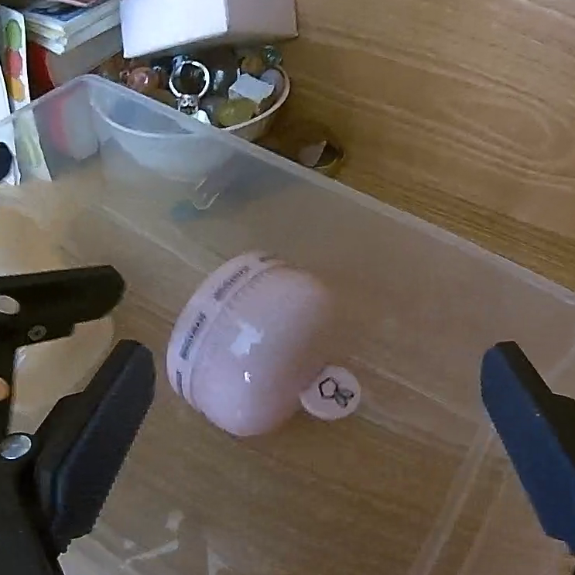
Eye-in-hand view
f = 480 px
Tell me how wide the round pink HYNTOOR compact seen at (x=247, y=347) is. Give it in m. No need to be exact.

0.05 m wide.

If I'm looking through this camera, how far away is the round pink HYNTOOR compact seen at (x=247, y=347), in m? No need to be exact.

I'd estimate 0.14 m.

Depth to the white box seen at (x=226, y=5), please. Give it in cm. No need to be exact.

Looks like 20 cm.

